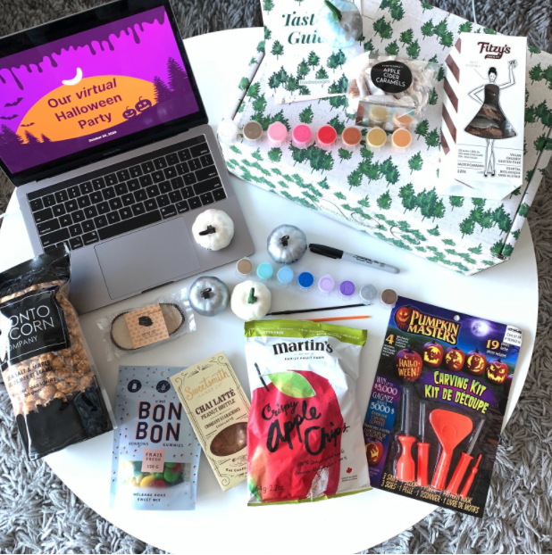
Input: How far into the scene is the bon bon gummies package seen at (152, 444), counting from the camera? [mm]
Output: 984 mm.
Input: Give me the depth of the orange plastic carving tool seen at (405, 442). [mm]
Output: 979 mm.
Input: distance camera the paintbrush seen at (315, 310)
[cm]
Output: 102.4 cm.
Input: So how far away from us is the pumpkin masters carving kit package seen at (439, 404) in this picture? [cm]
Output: 99.2 cm.
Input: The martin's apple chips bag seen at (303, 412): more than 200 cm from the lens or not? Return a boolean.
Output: False
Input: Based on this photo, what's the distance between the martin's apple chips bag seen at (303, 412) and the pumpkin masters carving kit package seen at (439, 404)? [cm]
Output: 19.2 cm.
